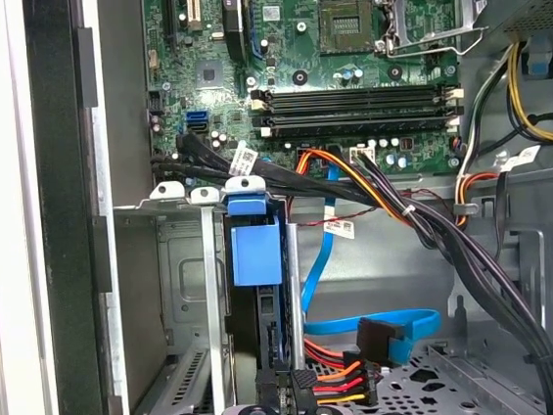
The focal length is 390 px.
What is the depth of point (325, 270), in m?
0.331
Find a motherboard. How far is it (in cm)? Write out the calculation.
Pixel: (284, 76)
Opposite edges: (148, 86), (457, 86)
Span in pixels = 457 − 148 = 309 px
Real span ≈ 23.9 cm
Depth = focal length × real span ÷ span in pixels = 390 × 23.9 ÷ 309 = 30.2 cm
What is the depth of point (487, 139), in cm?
31.5
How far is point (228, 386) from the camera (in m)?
0.179
